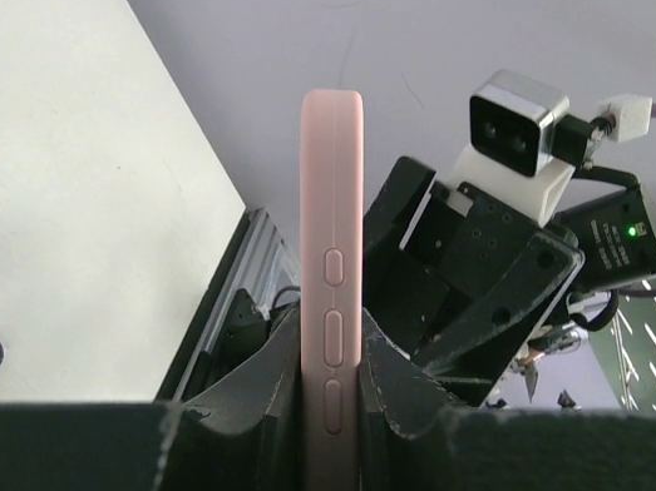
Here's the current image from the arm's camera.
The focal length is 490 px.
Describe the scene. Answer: A slim pink object with three raised buttons on its edge is held upright between dark gripper fingers. A white flat surface is on the left, and a black robot arm or gripper with a small camera mounted on it is on the right. Behind them is a plain grey area, with some blurry equipment at the far right.
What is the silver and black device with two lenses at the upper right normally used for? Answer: It looks like a camera, which is normally used for capturing images.
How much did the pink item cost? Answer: I can't tell its price from the photo.
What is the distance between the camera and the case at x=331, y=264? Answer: roughly 10.2 cm
